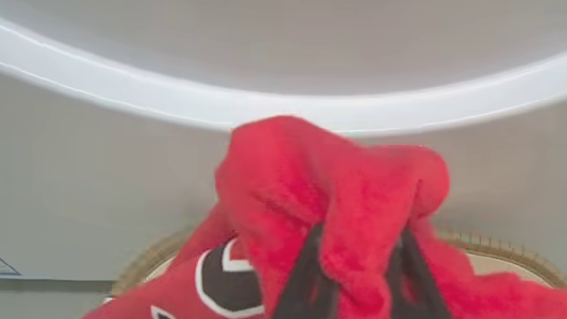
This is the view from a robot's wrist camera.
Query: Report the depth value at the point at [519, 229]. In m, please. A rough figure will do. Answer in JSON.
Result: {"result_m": 0.36}
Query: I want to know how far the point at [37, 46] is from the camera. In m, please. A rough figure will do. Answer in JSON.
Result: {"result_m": 0.26}
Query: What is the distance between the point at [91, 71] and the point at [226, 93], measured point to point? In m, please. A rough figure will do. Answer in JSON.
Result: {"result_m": 0.06}
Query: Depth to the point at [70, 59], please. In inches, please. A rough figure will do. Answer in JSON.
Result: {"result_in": 10}
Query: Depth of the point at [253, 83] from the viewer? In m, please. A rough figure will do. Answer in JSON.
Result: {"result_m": 0.28}
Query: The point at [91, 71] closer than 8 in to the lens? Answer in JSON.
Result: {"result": false}
